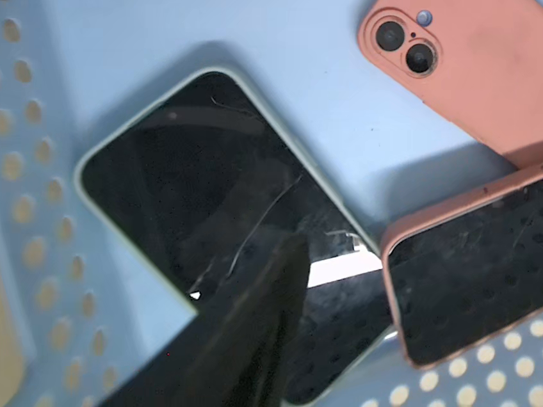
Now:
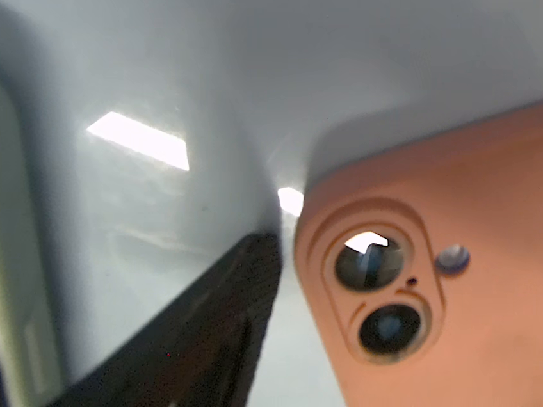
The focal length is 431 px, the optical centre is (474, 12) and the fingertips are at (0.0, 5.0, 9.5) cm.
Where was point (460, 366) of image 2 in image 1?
[463, 58]
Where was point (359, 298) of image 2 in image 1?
[397, 51]
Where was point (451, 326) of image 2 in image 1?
[444, 43]
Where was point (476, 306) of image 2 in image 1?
[449, 29]
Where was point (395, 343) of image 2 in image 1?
[426, 63]
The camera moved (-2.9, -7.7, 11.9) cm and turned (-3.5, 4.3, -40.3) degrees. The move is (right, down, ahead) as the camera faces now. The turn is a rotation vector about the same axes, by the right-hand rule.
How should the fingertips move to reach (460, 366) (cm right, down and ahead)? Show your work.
Same point in image 1: (463, 58)
Lens distortion: small
Corrected for the turn = (463, 58) rotated by (3.5, -4.3, 40.3) degrees = (415, 5)
Parallax in y = 5 − 366 = -361 px
Pixels from centre = 5 − 12 = -7 px
Depth = (focal length × move down − pixels from centre × move ahead) ÷ parallax = (431 × (-7.7) − (-7) × 11.9) ÷ (-361) = (-3318.7 − (-83.3)) ÷ (-361) = -3235.4 ÷ (-361) = 9.0 cm
Right of the camera ≈ -0.3 cm
Down from the camera ≈ 6.9 cm
Offset = (right, down, depth) − fingertips = (-0.3, 6.9, 9.0) − (0.0, 5.0, 9.5) = (-0.3, 1.9, -0.5) cm
Would closing now pinch that exact spot? maybe
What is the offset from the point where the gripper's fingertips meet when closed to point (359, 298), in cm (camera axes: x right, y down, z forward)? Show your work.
Same point in image 1: (397, 51)
Lens distortion: small
Corrected for the turn = (397, 51) rotated by (3.5, -4.3, 40.3) degrees = (367, -44)
Parallax in y = -44 − 298 = -342 px
Pixels from centre = -44 − 12 = -56 px
Depth = (focal length × move down − pixels from centre × move ahead) ÷ parallax = (431 × (-7.7) − (-56) × 11.9) ÷ (-342) = (-3318.7 − (-666.4)) ÷ (-342) = -2652.3 ÷ (-342) = 7.8 cm
Right of the camera ≈ -2.1 cm
Down from the camera ≈ 4.8 cm
Offset = (right, down, depth) − fingertips = (-2.1, 4.8, 7.8) − (0.0, 5.0, 9.5) = (-2.1, -0.2, -1.7) cm
Would closing now pinch that exact spot? maybe
